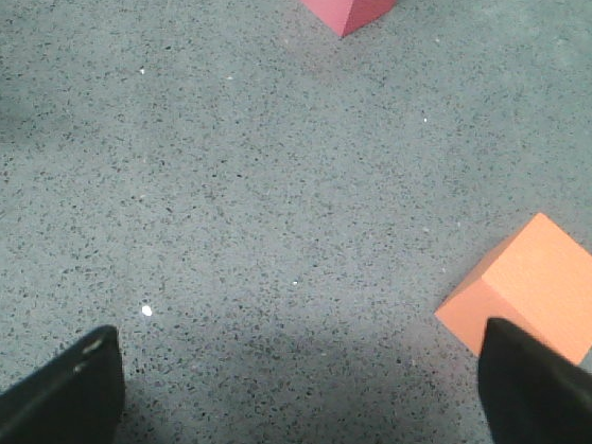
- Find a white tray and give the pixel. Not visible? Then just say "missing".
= missing
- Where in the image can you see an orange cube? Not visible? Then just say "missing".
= [542, 288]
